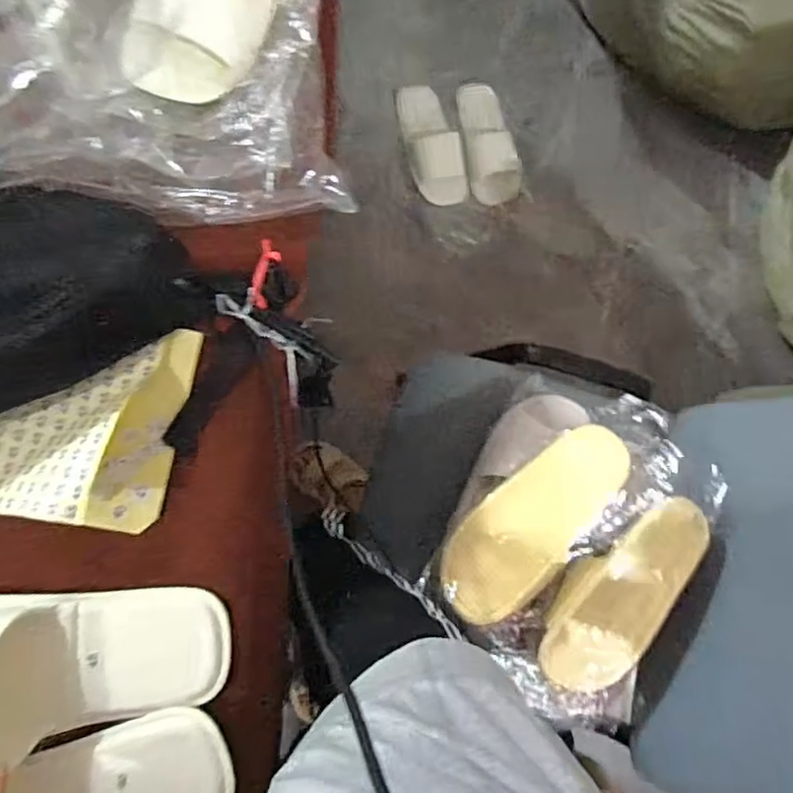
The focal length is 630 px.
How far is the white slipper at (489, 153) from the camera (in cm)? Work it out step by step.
Opposite edges: (480, 83), (500, 205)
Physical size across the view ≈ 27.0 cm
Size in the image = √((500 − 480)² + (205 − 83)²) = 124 px
Depth = focal length × physical size ÷ size in the image = 630 × 27.0 ÷ 124 = 137.2 cm
